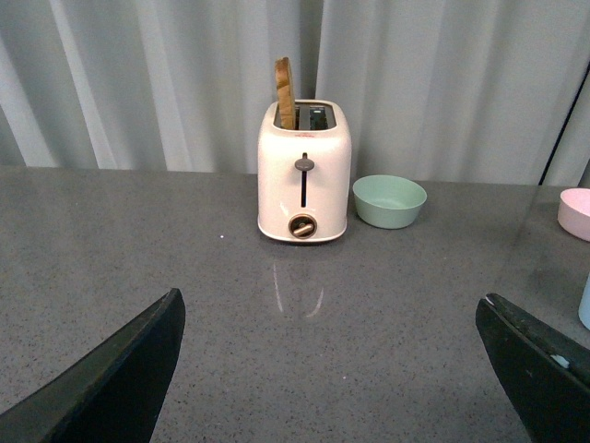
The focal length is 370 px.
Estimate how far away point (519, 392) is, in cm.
8.4
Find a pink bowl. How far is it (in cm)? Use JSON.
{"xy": [574, 207], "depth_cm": 62.3}
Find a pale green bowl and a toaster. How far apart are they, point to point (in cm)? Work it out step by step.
Pale green bowl: pixel (390, 200), depth ≈ 66.6 cm
Toaster: pixel (304, 161), depth ≈ 45.3 cm
Difference across the image ≈ 16.4 cm
Depth difference = 66.6 - 45.3 = 21.3 cm
Distance = √(difference across the image² + depth difference²) = √(16.4² + 21.3²) = 26.9 cm
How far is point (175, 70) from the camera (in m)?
0.64
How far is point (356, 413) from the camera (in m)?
0.33
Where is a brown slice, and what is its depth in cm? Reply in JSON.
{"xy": [283, 77], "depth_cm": 49.1}
